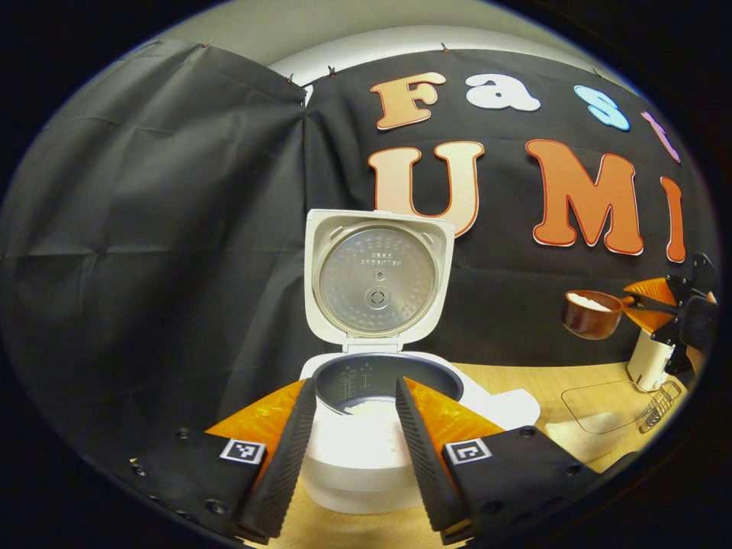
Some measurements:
Which of these is closer to the viewer: pixel (171,306) or pixel (502,335)?
Answer:
pixel (171,306)
Which of these is closer to the viewer: pixel (404,165) or pixel (274,226)?
Answer:
pixel (404,165)
Which of these is closer to the viewer: pixel (214,165) or pixel (455,418)?
Answer:
pixel (455,418)
Pixel (404,165) and pixel (502,335): distance?
Answer:
approx. 62.4 centimetres
camera to pixel (422,220) distance pls
Answer:
approx. 37.7 centimetres
Give me the direct distance from pixel (214,165) to pixel (422,220).
Answer:
approx. 62.1 centimetres
What is the true 3D distance from pixel (171,306) to pixel (274,226)?
Answer:
approx. 44.1 centimetres
